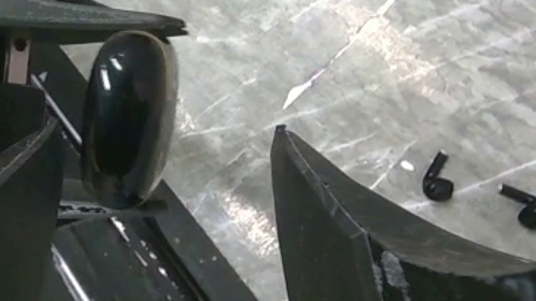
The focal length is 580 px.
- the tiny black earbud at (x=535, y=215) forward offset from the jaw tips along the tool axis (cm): 6.7
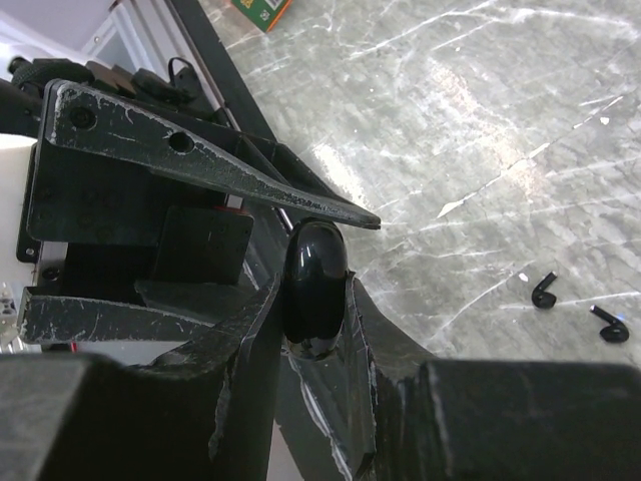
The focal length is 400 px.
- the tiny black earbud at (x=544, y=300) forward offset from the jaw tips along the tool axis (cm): 8.5
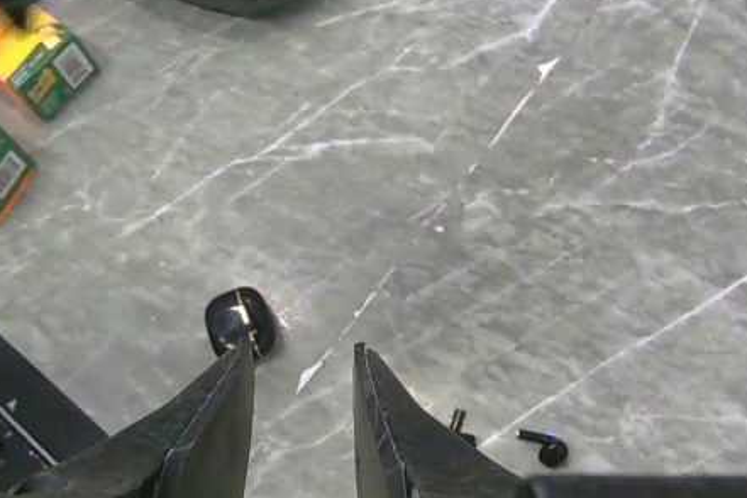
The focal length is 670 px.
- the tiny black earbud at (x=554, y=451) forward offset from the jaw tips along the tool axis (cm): 9.4
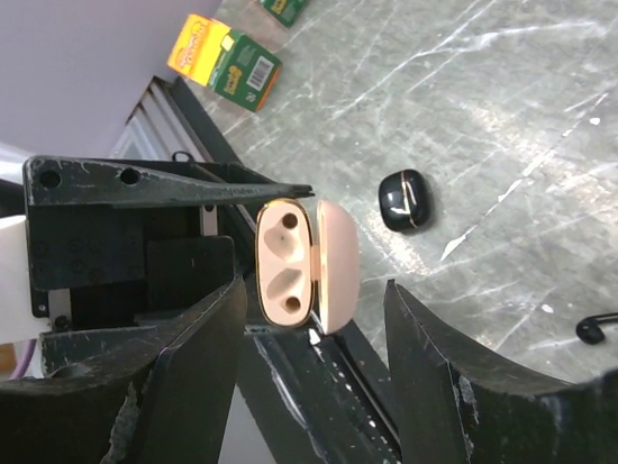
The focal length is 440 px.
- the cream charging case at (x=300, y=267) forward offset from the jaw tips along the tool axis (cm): 2.4
